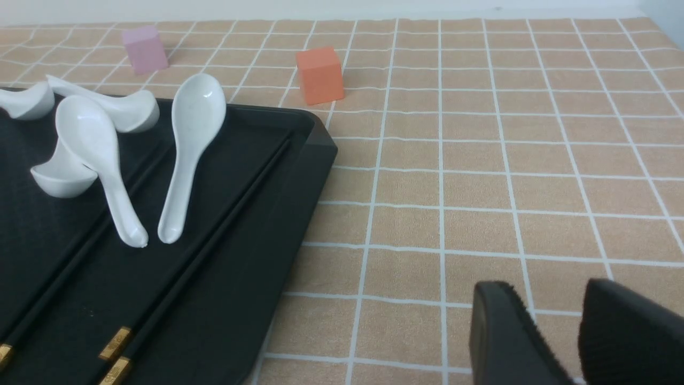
So how far away from us is the point at (496, 62) in this picture in inches?
19.9
So is the point at (329, 59) further from the camera than 30 inches, would you say?
nope
depth of the point at (318, 170)
Report lengths in inches.
13.8
in the picture how much farther away the point at (41, 131) is than the point at (195, 282)
Report lengths in inches.
5.2
